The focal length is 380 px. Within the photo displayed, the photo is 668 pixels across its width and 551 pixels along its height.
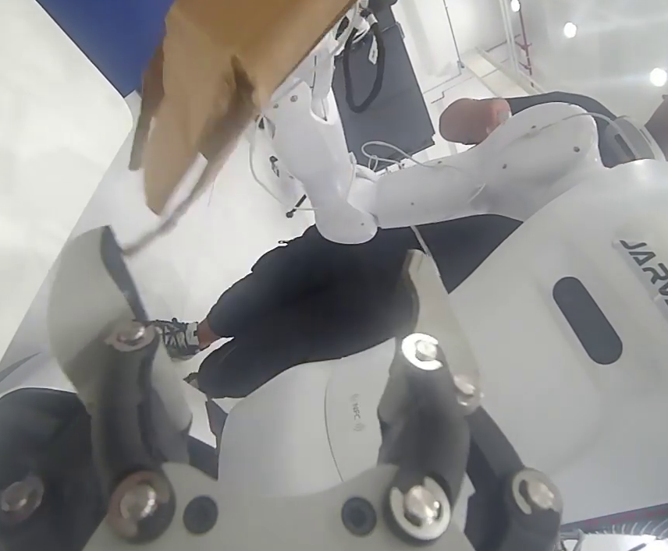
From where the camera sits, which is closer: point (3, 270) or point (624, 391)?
point (624, 391)

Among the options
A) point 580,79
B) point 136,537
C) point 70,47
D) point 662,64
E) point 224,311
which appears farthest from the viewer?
point 580,79

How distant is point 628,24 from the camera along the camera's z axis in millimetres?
4338

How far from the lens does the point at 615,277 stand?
0.933 ft

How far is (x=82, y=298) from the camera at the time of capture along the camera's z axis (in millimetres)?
86

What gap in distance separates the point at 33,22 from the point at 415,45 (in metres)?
7.01

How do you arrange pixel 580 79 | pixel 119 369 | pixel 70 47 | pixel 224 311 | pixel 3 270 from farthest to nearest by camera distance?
pixel 580 79 → pixel 224 311 → pixel 70 47 → pixel 3 270 → pixel 119 369

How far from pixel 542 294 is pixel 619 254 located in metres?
0.06

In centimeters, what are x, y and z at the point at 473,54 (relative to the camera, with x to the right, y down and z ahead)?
(248.4, -393.6, 667.5)

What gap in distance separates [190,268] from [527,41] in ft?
22.11

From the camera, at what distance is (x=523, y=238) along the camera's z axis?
372mm

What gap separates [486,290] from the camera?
14.64 inches

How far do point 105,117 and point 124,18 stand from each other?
0.23 meters

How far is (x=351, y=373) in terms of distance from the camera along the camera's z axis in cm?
45.5

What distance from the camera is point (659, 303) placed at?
0.26 meters

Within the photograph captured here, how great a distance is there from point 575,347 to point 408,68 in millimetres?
4681

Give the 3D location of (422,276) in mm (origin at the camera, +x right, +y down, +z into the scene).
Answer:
(27, 0, 120)

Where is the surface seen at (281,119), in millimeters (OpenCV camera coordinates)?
(-54, -163, 377)

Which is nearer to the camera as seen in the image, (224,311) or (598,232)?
(598,232)

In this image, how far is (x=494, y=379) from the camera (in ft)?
1.06

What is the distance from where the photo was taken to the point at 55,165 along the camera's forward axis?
15.48 inches

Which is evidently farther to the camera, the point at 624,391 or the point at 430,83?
the point at 430,83

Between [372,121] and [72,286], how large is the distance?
4.92 metres
